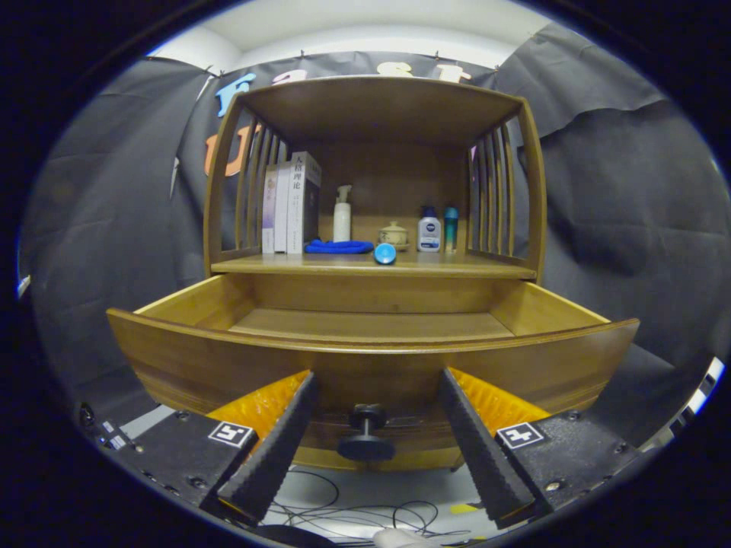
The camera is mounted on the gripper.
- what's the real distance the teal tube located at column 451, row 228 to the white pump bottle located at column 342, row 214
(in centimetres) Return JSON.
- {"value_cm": 29.8}
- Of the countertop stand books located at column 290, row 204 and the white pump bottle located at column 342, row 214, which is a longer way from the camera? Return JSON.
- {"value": "white pump bottle"}
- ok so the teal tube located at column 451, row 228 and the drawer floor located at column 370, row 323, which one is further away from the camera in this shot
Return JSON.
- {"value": "teal tube"}
